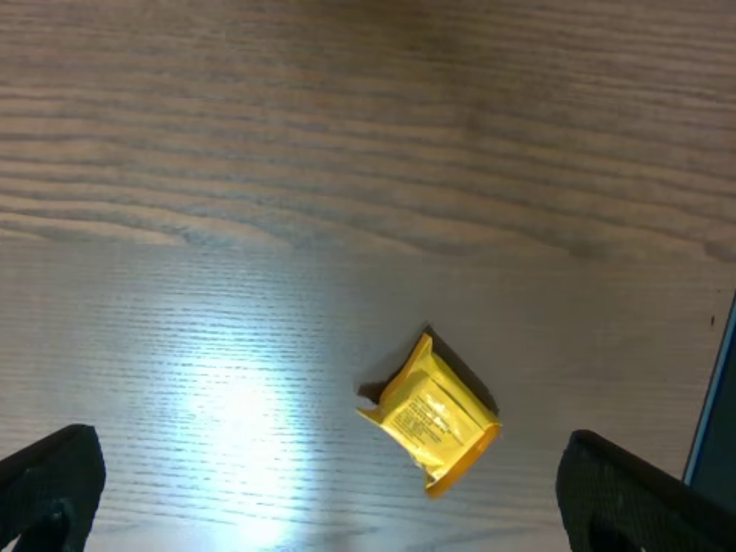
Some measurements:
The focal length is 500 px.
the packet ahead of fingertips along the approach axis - 0.143 m
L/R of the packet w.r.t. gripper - right
